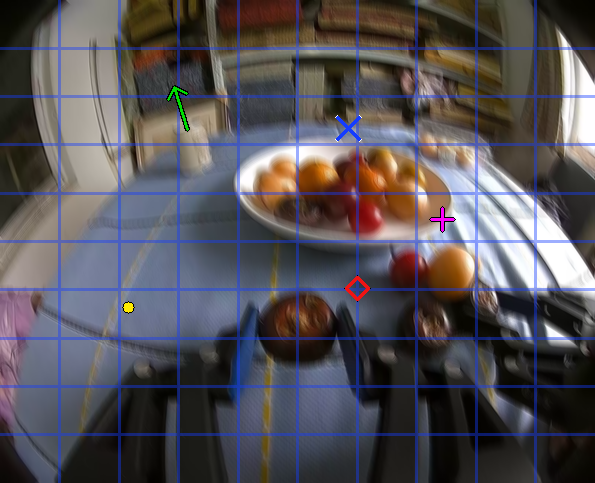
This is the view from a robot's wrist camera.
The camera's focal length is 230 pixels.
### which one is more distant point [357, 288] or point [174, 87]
point [174, 87]

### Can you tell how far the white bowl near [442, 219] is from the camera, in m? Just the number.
0.178

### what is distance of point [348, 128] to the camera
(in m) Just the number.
0.511

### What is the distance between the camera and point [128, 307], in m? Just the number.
0.166

